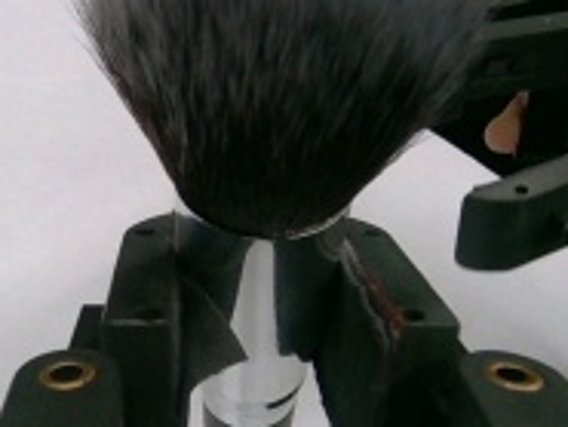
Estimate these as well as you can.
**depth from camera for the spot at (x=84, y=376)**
6.8 centimeters.

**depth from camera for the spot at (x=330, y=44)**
6.8 centimeters.

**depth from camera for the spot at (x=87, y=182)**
29.6 centimeters.

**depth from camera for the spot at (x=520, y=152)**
23.4 centimeters.

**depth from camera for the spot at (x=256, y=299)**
8.8 centimeters.

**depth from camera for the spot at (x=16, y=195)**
26.9 centimeters.

